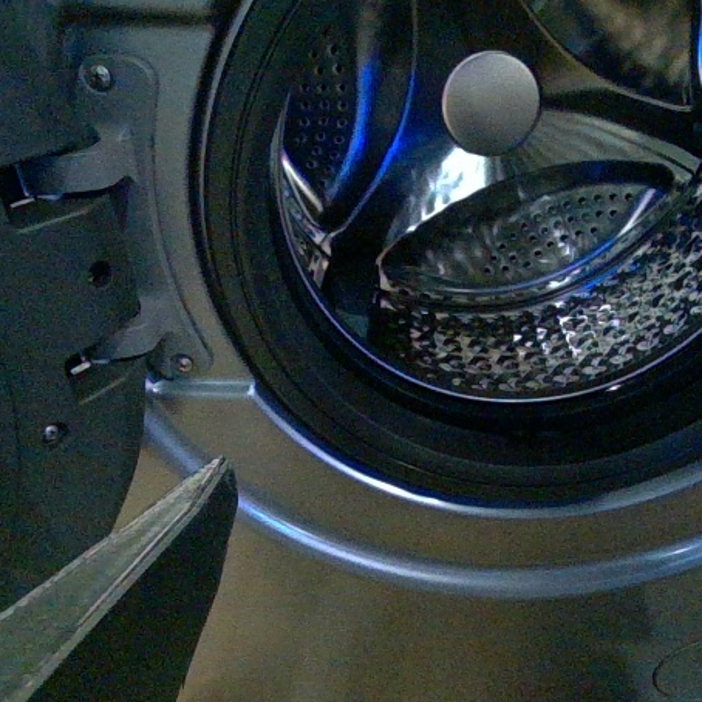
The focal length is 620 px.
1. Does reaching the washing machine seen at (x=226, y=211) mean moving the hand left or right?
Left
